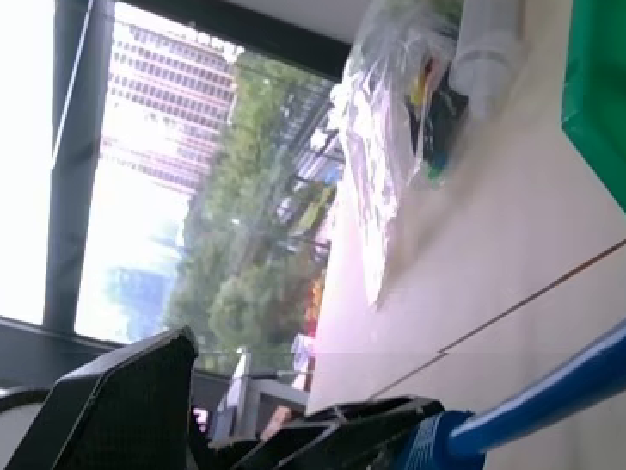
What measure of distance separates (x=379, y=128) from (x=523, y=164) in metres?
0.196

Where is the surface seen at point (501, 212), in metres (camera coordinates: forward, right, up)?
(0.411, 0.115, 0.013)

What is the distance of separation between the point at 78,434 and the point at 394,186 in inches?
19.98

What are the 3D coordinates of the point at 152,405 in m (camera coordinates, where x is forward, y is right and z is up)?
(0.087, -0.020, -0.022)

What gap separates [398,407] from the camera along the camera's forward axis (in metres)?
0.155

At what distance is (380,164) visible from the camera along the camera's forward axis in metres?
0.586

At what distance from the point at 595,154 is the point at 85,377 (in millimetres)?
164

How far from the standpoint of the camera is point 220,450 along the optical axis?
175 mm

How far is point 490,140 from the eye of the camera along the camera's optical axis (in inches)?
18.74

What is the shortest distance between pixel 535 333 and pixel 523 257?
51mm

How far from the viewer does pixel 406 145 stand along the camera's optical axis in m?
0.547

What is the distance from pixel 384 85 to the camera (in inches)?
22.35

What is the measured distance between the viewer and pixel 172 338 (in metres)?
0.099

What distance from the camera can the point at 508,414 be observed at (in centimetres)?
9.1

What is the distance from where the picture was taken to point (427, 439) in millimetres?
122

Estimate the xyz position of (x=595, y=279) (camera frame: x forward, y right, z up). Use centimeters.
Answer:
(28.8, 12.3, -1.9)

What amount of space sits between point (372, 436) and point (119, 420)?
0.083m
